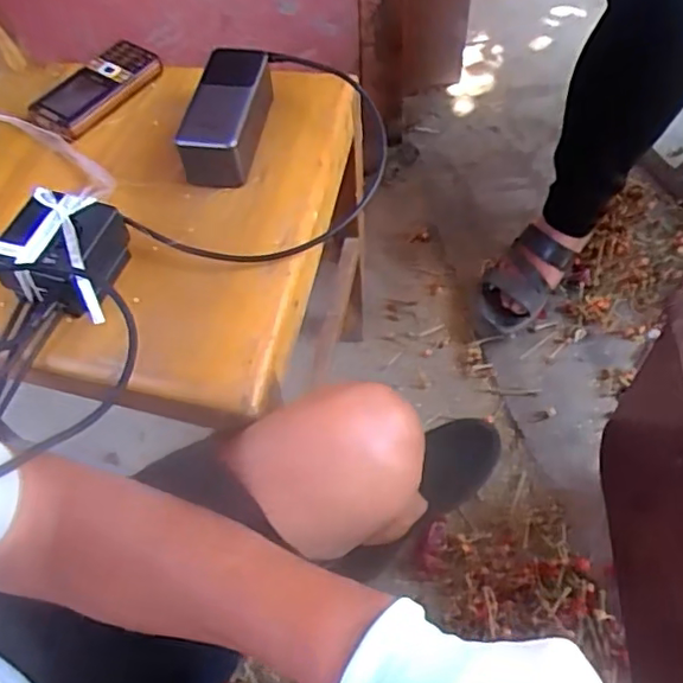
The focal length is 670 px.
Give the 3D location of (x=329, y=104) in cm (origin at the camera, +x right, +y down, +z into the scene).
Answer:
(-1.2, -22.0, 62.7)

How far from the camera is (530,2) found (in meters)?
1.260

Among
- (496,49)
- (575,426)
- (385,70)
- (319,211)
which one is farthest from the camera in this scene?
(496,49)

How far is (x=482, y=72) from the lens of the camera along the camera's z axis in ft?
3.877

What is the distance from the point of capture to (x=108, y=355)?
1.634 ft

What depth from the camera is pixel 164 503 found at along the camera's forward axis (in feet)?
1.210

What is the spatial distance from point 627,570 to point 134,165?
70.2cm

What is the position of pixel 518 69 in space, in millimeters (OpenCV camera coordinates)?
(312, -479, 1186)

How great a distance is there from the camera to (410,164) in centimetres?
112.6

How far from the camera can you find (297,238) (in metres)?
0.554

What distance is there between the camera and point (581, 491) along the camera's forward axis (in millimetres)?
826

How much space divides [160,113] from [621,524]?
69.4cm

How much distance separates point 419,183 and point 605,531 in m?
0.611

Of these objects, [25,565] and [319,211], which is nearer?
[25,565]

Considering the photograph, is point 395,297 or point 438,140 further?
point 438,140

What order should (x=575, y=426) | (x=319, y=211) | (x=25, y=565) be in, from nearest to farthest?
1. (x=25, y=565)
2. (x=319, y=211)
3. (x=575, y=426)

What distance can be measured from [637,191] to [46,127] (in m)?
0.827

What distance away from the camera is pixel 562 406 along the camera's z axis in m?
0.877

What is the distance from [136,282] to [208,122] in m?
0.142

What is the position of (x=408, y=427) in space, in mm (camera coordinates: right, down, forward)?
(41, 53, 413)

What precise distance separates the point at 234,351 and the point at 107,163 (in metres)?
0.233

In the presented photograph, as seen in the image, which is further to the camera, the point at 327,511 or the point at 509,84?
the point at 509,84

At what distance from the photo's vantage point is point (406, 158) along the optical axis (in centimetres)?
112.8
